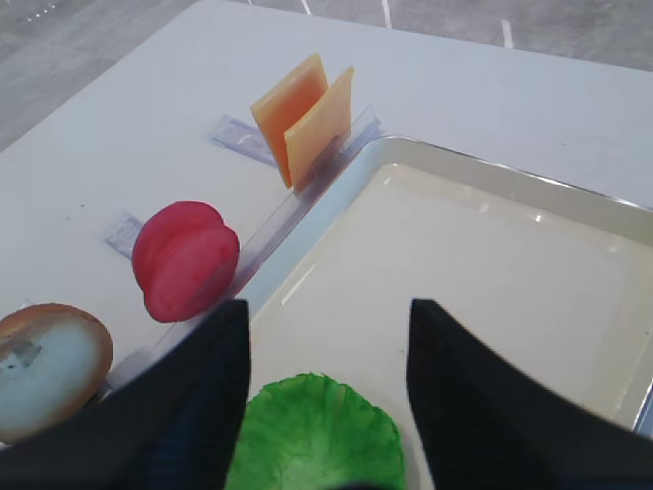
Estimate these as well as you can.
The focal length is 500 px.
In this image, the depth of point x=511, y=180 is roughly 37.7 centimetres.
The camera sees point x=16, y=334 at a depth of 29.9 centimetres.
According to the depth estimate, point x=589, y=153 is 40.2 centimetres from the camera.
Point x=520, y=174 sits 36.8 centimetres from the camera.
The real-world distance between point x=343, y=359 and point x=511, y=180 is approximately 18.3 centimetres.
